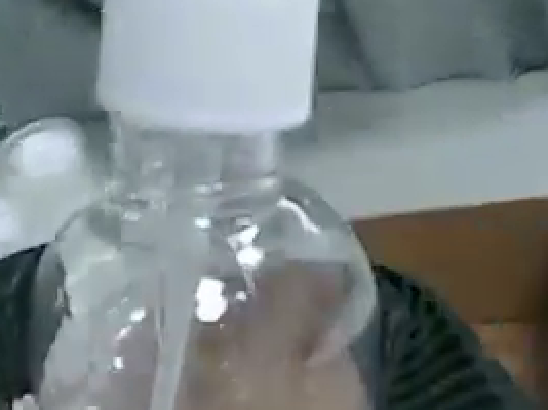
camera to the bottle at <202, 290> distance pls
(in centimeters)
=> 10.5 centimetres.
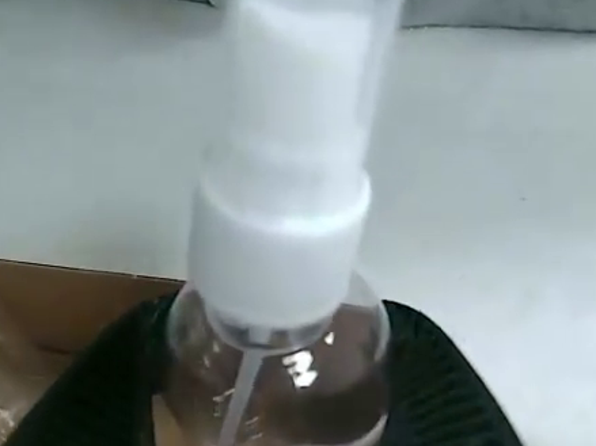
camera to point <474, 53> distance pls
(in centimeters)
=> 28.4 centimetres.
